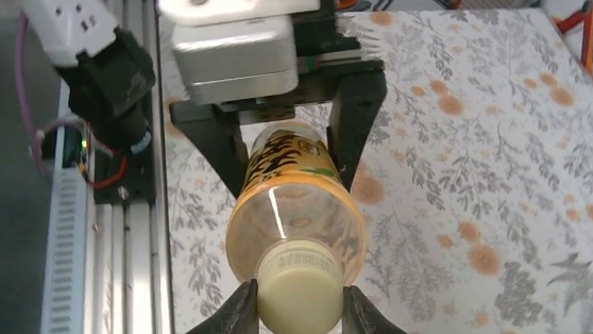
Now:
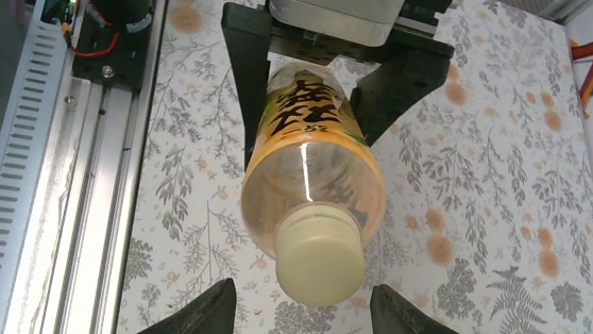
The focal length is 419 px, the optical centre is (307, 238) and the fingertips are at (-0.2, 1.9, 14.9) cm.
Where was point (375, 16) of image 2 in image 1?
[275, 67]
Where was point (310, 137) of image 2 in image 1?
[266, 185]
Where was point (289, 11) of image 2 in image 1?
[202, 92]
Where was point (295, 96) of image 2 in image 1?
[262, 154]
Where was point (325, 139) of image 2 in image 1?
[280, 182]
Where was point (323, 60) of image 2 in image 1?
[287, 114]
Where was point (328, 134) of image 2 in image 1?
[283, 177]
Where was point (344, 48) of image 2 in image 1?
[292, 99]
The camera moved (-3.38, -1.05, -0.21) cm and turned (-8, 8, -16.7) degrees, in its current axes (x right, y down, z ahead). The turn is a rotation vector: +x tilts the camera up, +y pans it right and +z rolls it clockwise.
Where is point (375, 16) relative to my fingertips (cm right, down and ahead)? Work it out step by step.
Same point in image 1: (275, 67)
Lens distortion: small
Corrected for the turn = (275, 67) rotated by (8, -8, 16.7) degrees = (276, -19)
Disparity in x = 276 - 375 = -99 px
Pixels from centre = 276 - 307 = -31 px
Depth = (focal length * move right - pixels from centre * move ahead) / disparity = (419 * (-3.38) - (-31) * (-0.21)) / (-99) = (-1416.22 - 6.51) / (-99) = -1422.73 / (-99) = 14.4 cm
Right of the camera = (x - centre x) * depth / focal length = (375 - 307) * 14.4 / 419 = 2.3 cm
Down from the camera = (y - centre y) * depth / focal length = (16 - 238) * 14.4 / 419 = -7.6 cm
From the fingertips = (right, down, depth) - fingertips = (2.3, -7.6, 14.4) - (-0.2, 1.9, 14.9) = (2.5, -9.5, -0.5) cm
Between the fingers? no
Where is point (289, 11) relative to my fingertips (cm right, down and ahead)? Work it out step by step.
Same point in image 1: (202, 92)
Lens distortion: small
Corrected for the turn = (202, 92) rotated by (8, -8, 16.7) degrees = (190, -21)
Disparity in x = 190 - 289 = -99 px
Pixels from centre = 190 - 307 = -117 px
Depth = (focal length * move right - pixels from centre * move ahead) / disparity = (419 * (-3.38) - (-117) * (-0.21)) / (-99) = (-1416.22 - 24.57) / (-99) = -1440.79 / (-99) = 14.6 cm
Right of the camera = (x - centre x) * depth / focal length = (289 - 307) * 14.6 / 419 = -0.6 cm
Down from the camera = (y - centre y) * depth / focal length = (11 - 238) * 14.6 / 419 = -7.9 cm
From the fingertips = (right, down, depth) - fingertips = (-0.6, -7.9, 14.6) - (-0.2, 1.9, 14.9) = (-0.4, -9.8, -0.3) cm
Between the fingers? no
